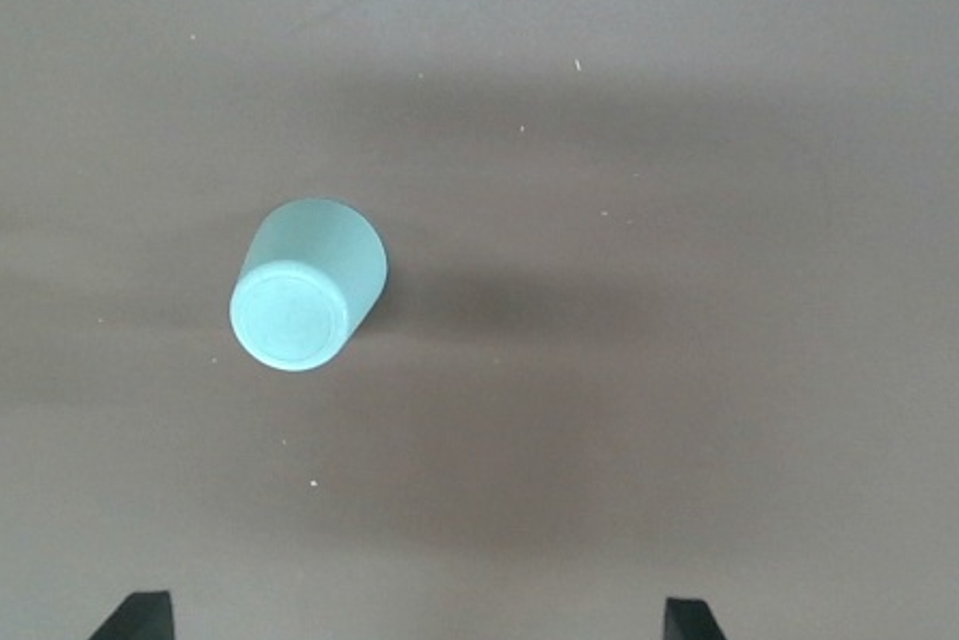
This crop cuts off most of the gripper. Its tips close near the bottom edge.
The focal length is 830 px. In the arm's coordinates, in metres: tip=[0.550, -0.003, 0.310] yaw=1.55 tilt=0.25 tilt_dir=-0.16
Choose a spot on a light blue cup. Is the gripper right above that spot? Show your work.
Light blue cup: at (312, 278)
Spot straight below the gripper: (474, 219)
Offset right in the image ~ -0.073 m
Offset up in the image ~ -0.006 m
Image right, in the arm's axes = (cos(yaw), sin(yaw)) = (cos(1.55), sin(1.55)) = (0.021, 1.000)
Image up, in the arm's axes = (-sin(yaw), cos(yaw)) = (-1.000, 0.021)
Move = offset right * image right + offset up * image up = -0.073 * (0.021, 1.000) + (-0.006) * (-1.000, 0.021) = (0.004, -0.073) m
Target = tip + move = (0.550, -0.003) + (0.004, -0.073) = (0.554, -0.076) m
Distance to move = sqrt(0.004**2 + (-0.073)**2) = 0.073 m
Lined up (within 0.02 m)? 0.073 >= 0.02, so no
